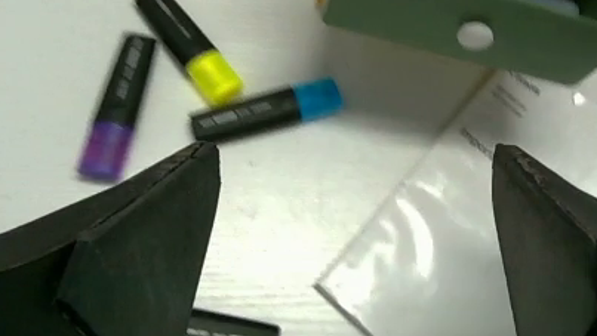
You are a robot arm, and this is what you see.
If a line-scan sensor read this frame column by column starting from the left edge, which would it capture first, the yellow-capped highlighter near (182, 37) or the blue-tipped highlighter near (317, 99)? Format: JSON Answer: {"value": "the yellow-capped highlighter"}
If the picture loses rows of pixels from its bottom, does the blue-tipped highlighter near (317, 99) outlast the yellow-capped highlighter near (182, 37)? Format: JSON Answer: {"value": "no"}
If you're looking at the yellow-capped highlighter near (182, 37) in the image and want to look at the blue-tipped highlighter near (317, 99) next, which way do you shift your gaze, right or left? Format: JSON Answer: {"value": "right"}
